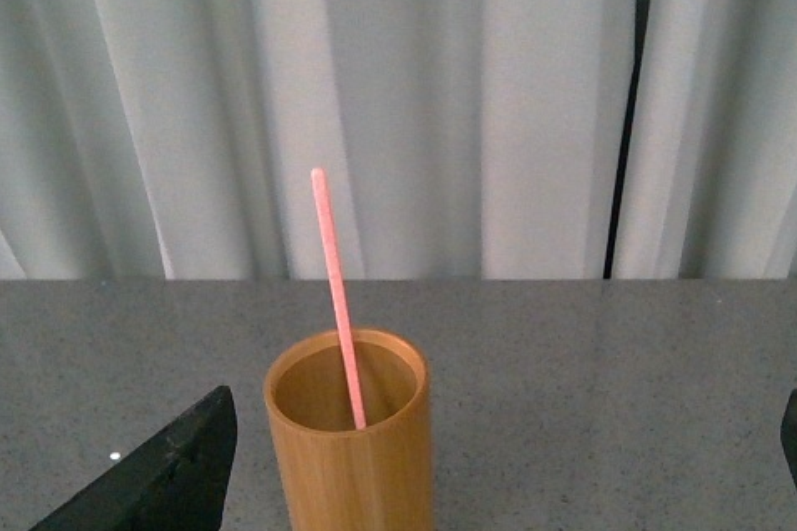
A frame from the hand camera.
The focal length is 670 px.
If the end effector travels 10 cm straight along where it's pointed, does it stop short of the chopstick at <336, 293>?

Yes

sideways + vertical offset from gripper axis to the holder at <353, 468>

Left by 5.0 cm, down by 16.9 cm

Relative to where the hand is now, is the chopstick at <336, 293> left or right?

Left

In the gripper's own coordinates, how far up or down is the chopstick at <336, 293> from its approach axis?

Down by 12.5 cm

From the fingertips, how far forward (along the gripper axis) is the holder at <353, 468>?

14.1 cm

